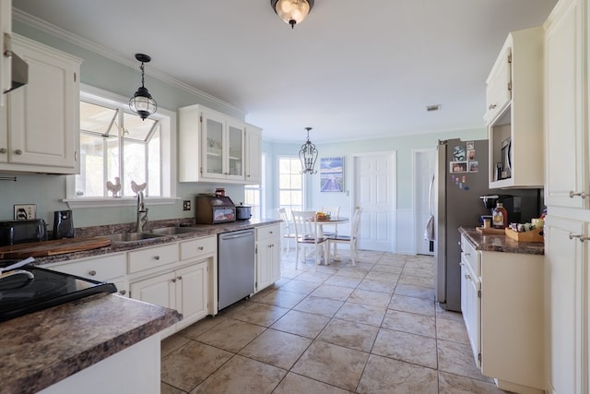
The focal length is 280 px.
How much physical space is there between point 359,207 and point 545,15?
425 cm

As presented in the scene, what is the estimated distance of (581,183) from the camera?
3.87 feet

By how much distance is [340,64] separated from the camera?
8.45 ft

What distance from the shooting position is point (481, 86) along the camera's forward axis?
312 cm

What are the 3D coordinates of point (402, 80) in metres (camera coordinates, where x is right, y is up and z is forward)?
(1.12, 1.22, 2.95)

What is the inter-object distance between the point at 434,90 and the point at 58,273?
12.0 ft

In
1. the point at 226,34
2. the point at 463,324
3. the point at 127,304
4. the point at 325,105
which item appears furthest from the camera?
the point at 325,105

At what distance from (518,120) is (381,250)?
4358 millimetres

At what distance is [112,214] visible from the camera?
94.3 inches

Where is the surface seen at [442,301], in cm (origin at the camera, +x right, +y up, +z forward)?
(155, -110, 298)

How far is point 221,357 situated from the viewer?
2.05 metres

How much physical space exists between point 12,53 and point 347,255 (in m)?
5.12

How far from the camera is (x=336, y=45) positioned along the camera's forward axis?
7.42 feet

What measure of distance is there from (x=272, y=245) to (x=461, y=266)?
2.05 meters

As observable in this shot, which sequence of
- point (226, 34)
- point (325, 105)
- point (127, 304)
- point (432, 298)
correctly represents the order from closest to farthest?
point (127, 304) → point (226, 34) → point (432, 298) → point (325, 105)

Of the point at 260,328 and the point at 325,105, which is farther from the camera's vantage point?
the point at 325,105

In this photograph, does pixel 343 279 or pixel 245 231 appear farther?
pixel 343 279

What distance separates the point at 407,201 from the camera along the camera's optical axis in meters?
5.43

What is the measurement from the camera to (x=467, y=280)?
2.20m

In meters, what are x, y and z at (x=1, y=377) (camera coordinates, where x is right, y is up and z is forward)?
(-0.52, -0.32, 0.50)

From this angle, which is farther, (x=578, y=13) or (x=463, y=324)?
(x=463, y=324)

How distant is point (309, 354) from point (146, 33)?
8.76 ft

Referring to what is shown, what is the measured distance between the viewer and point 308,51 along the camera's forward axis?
2.35 meters
